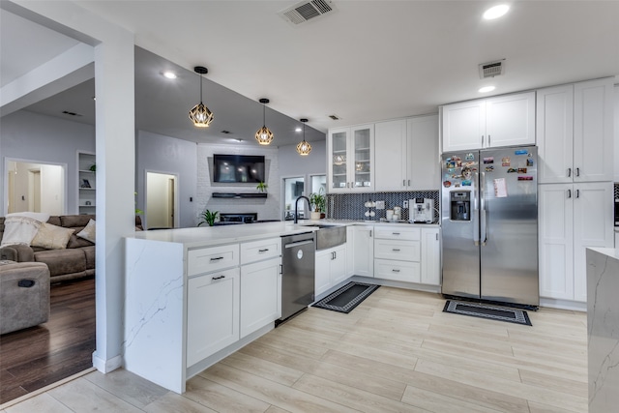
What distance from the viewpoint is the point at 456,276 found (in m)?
3.53

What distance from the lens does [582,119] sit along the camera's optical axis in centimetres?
310

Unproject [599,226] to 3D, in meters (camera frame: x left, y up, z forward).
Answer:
(-3.02, -0.21, 3.04)

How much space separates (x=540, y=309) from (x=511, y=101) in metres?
2.39

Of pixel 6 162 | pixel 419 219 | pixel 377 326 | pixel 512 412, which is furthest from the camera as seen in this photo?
pixel 6 162

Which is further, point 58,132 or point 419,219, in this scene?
point 58,132

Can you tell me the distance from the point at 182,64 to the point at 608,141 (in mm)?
4345

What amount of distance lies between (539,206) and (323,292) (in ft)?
8.63

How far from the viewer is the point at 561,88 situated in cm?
318

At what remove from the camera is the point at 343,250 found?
3961 mm

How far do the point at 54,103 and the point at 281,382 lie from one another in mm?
5805

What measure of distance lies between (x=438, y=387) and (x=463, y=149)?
277 centimetres

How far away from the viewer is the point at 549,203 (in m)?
3.23

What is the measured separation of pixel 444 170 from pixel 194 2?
3070mm

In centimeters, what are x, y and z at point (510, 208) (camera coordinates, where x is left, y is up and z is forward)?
(-225, -2, 327)

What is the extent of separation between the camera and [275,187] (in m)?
8.27

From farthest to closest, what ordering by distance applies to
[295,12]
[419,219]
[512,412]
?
[419,219], [295,12], [512,412]

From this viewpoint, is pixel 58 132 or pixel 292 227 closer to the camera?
pixel 292 227

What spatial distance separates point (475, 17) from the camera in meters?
2.08

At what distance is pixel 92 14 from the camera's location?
202cm

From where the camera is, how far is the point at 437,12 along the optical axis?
2.01 m

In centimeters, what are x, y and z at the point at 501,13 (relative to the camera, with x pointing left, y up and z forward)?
(-133, 134, 202)
